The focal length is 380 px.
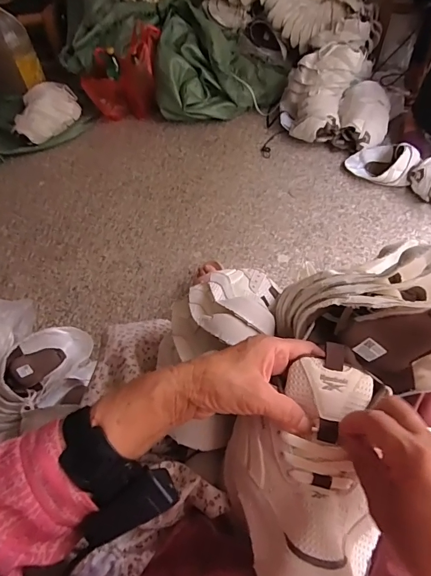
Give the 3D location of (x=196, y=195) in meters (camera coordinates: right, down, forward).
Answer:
(-0.064, -0.310, 1.285)

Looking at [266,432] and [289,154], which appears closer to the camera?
[266,432]

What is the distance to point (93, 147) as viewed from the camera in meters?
1.48

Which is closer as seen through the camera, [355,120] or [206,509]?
[206,509]

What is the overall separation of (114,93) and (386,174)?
106.3 centimetres

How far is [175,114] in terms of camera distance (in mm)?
1542

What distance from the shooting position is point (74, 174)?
138.0 cm

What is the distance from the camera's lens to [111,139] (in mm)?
1512

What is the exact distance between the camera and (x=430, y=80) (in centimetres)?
124.9

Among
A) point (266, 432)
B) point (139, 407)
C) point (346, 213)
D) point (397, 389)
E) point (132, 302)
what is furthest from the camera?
point (346, 213)

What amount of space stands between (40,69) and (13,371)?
4.685 ft

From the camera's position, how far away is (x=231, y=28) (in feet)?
5.46

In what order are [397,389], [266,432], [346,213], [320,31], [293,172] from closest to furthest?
[266,432], [397,389], [346,213], [293,172], [320,31]

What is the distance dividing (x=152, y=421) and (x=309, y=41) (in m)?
1.74

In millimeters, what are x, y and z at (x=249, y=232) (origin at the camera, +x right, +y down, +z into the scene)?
(105, -172, 1173)

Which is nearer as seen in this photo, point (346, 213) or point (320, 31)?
point (346, 213)

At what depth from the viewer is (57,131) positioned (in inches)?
58.04

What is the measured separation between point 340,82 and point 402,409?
1378mm

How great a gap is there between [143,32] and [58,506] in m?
1.66

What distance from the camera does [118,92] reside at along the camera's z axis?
150.4cm

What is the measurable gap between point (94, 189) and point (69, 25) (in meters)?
0.81

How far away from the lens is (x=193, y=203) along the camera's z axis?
126.0cm

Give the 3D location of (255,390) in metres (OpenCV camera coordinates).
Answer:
(0.031, 0.079, 0.295)
